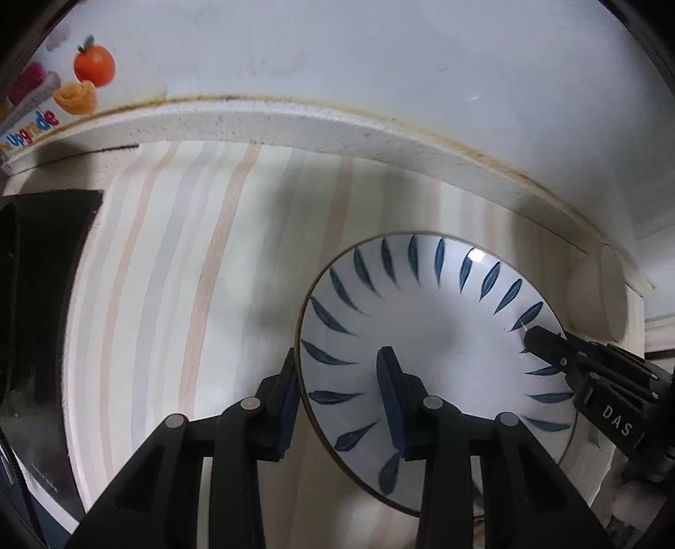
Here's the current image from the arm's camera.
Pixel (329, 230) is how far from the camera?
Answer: 203 mm from the camera.
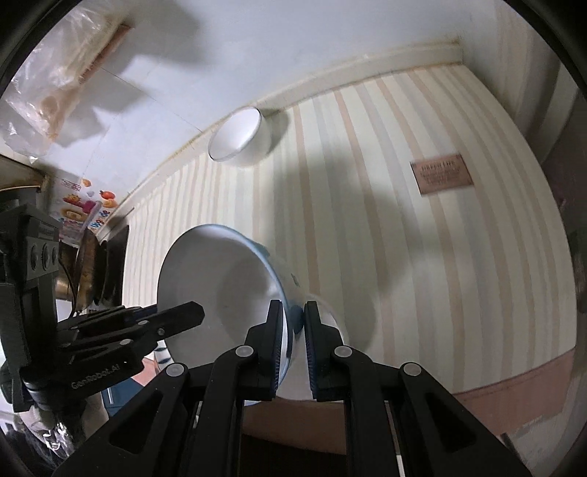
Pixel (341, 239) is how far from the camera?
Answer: 260 mm from the camera.
